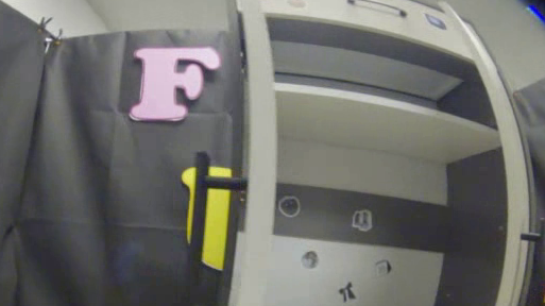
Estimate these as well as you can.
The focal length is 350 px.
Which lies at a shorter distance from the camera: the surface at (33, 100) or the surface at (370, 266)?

the surface at (370, 266)

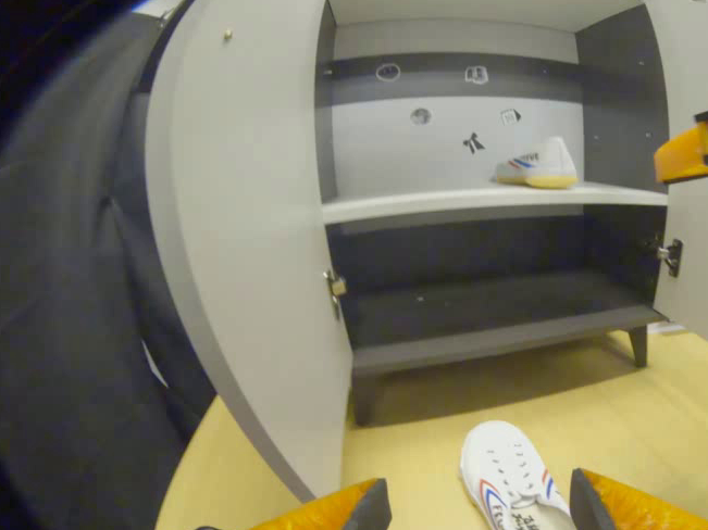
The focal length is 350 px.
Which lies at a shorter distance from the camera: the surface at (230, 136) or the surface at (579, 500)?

the surface at (579, 500)

